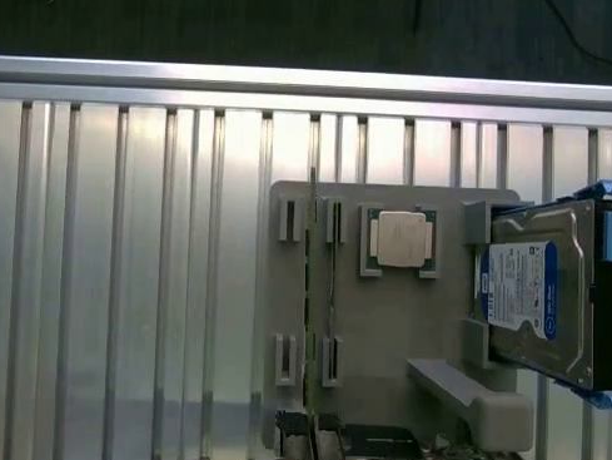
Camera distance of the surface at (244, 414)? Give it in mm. Around 395 mm.
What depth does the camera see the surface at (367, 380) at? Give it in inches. About 15.6 in from the camera.
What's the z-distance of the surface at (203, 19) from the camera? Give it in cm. Looks like 127.5 cm.
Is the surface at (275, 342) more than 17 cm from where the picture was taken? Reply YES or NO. YES
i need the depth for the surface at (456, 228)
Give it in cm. Depth: 41.1 cm.
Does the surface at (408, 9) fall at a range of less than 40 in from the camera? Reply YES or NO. NO
